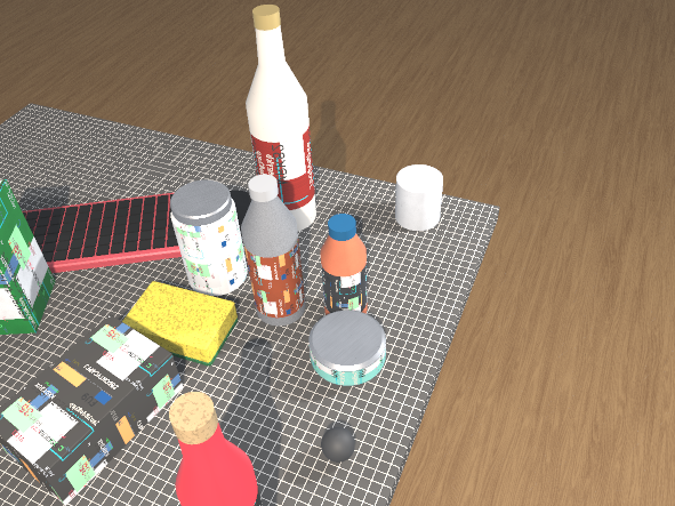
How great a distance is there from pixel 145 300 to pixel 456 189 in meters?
1.75

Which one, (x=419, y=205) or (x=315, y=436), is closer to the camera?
(x=315, y=436)

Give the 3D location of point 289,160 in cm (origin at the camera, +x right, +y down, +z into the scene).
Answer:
(-6.0, -11.6, 81.5)

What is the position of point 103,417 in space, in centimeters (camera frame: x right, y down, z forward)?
(-22.7, 15.9, 62.3)

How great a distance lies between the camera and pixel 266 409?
2.287 feet

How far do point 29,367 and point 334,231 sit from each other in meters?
0.39

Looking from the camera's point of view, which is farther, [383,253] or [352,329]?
[383,253]

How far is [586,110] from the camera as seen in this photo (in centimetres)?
269.9

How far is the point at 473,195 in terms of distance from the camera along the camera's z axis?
2338 millimetres

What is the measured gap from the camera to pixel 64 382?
65.4 centimetres

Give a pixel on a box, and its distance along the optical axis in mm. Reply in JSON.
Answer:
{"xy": [86, 407], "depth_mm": 631}

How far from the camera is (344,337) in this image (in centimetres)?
71.9

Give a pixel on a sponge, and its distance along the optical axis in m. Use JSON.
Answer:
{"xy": [184, 321], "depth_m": 0.745}

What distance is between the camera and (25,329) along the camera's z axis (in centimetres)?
77.8

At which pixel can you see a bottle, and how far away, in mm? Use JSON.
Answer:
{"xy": [280, 120], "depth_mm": 772}

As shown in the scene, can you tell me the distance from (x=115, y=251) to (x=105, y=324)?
0.582 feet

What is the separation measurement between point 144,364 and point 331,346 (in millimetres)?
199

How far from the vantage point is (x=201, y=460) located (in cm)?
44.7

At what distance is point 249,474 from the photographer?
49.0 centimetres
